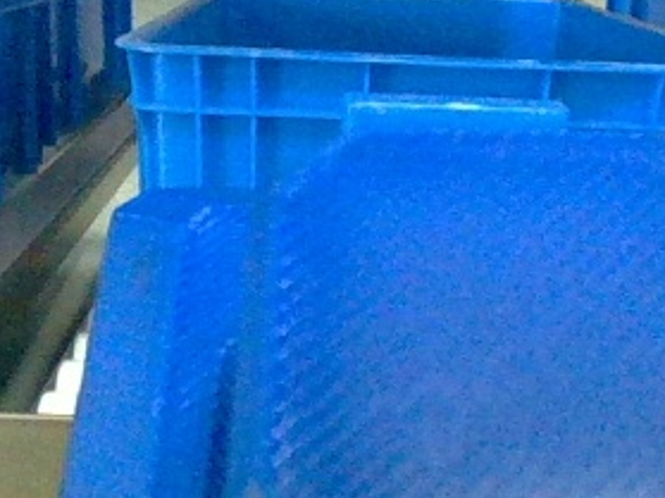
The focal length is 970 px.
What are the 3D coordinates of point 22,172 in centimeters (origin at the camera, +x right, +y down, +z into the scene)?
(-25.6, -6.2, 80.0)

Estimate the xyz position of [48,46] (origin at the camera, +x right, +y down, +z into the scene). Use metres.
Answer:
(-0.252, -0.179, 0.868)

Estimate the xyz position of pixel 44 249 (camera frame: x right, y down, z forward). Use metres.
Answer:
(-0.197, 0.001, 0.658)

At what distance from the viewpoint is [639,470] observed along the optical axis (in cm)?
7.2

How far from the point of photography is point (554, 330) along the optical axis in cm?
8.4

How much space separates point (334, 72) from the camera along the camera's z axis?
450 millimetres

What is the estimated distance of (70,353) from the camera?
1.842 ft

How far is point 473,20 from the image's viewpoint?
0.858 meters

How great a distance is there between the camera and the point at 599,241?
9.2 cm

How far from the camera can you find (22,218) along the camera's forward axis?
681 mm

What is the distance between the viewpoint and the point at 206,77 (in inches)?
17.76

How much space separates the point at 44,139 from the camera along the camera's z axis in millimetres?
884

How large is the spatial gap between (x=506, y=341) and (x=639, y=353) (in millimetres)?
11

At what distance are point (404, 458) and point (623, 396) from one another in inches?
0.79
